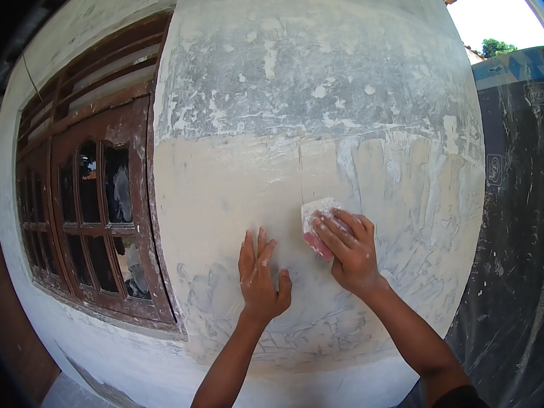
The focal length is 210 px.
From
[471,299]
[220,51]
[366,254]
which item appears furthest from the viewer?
[471,299]

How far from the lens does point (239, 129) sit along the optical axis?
37.5cm

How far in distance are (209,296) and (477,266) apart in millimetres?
799

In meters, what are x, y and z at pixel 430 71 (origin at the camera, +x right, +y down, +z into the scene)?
(0.401, -0.353, 0.340)

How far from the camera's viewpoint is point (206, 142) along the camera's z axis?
1.237 feet

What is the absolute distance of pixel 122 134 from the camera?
40.4cm

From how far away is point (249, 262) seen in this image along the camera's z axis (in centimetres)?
36.1

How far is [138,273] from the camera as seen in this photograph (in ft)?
1.552

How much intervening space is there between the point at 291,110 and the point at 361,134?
14.7 cm

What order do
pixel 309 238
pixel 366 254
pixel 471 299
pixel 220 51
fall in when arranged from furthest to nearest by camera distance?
pixel 471 299 → pixel 220 51 → pixel 309 238 → pixel 366 254

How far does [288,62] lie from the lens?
351 millimetres

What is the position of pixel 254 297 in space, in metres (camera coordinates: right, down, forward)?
(-0.033, 0.160, 0.331)

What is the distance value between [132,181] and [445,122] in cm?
79.4

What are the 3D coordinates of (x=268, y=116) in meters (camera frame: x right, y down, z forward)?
(-0.009, -0.167, 0.372)

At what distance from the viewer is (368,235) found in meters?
0.304

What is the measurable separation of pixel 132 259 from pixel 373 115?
0.691 metres

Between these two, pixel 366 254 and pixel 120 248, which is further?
pixel 120 248

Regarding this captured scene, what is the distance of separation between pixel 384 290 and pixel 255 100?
41.3cm

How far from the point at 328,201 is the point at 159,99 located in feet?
1.327

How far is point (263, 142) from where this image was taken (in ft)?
1.249

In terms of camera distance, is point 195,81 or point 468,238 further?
point 468,238

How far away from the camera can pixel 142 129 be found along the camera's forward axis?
404 millimetres

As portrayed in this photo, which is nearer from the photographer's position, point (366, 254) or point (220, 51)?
point (366, 254)
